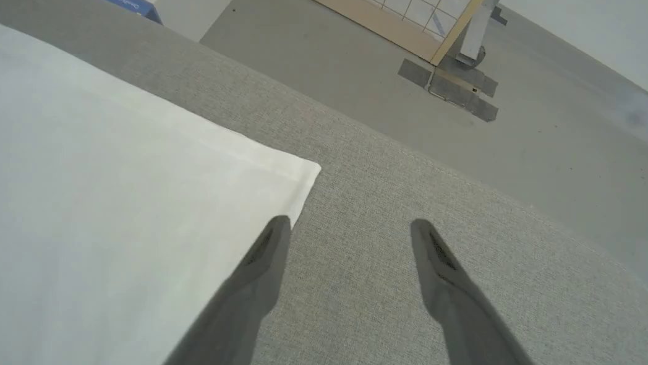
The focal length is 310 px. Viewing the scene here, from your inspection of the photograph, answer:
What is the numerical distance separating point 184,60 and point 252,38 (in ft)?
1.627

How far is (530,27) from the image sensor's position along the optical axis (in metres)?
0.728

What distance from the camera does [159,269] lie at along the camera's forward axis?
191 millimetres

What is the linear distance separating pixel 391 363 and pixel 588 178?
80.3cm

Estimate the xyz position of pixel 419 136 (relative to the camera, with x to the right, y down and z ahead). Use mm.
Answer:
(214, -102, 675)

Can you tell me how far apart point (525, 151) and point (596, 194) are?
20.8 cm

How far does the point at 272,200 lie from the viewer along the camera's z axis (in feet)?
0.709

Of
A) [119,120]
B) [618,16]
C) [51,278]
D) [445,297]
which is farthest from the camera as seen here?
[618,16]

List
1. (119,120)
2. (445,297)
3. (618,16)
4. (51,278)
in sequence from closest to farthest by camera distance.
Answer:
(445,297)
(51,278)
(119,120)
(618,16)

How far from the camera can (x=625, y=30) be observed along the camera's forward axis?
0.622 meters

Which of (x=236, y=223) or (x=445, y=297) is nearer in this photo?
(x=445, y=297)

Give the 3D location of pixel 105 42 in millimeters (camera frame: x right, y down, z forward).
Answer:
(-174, -111, 250)

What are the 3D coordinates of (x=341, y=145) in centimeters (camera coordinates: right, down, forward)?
(1.5, -3.0, 24.8)

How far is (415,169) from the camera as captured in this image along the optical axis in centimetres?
25.5

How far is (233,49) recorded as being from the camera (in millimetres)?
686

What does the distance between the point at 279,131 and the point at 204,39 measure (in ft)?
1.850

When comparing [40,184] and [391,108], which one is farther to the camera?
[391,108]

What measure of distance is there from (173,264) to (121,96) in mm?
131

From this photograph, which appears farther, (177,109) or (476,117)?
(476,117)

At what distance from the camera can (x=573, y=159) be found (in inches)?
28.08

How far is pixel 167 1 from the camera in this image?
542mm

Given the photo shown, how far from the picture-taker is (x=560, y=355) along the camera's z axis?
0.209 metres

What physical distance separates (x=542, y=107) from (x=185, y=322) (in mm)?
898
